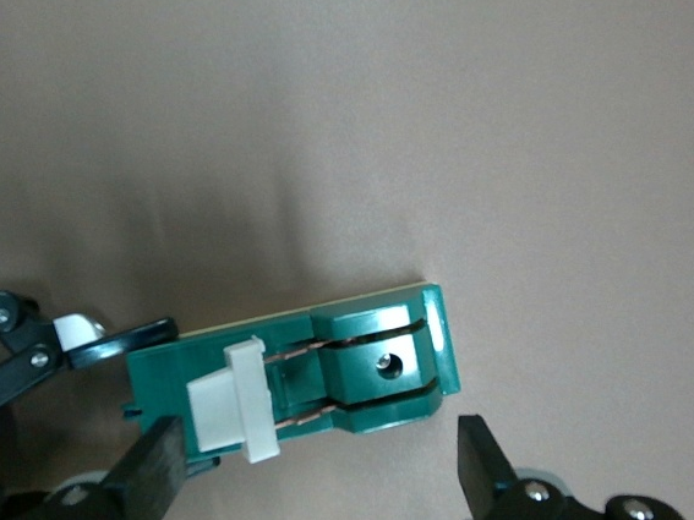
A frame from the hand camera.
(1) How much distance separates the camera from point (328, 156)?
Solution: 20.4 cm
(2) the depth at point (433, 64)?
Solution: 20.8 cm
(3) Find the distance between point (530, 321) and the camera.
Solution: 21.3 cm
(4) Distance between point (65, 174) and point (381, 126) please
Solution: 13.2 cm
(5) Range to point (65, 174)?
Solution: 19.3 cm
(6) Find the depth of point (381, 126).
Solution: 20.6 cm
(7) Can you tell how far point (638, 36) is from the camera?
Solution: 21.8 cm
